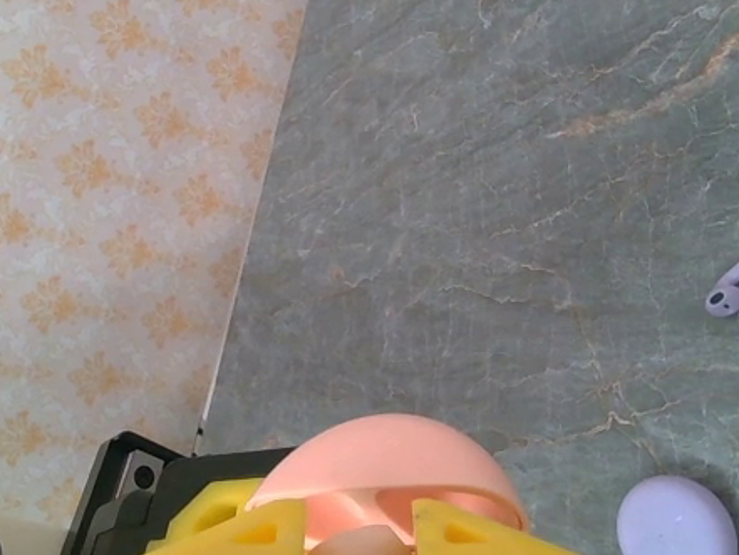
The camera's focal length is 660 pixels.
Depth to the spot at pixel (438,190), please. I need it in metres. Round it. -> around 0.46 m
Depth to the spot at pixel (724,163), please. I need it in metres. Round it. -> around 0.31 m
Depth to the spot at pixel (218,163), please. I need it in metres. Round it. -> around 0.73 m
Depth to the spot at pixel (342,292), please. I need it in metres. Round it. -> around 0.53 m
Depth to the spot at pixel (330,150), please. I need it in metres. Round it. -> around 0.59 m
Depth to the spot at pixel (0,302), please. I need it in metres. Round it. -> around 0.63 m
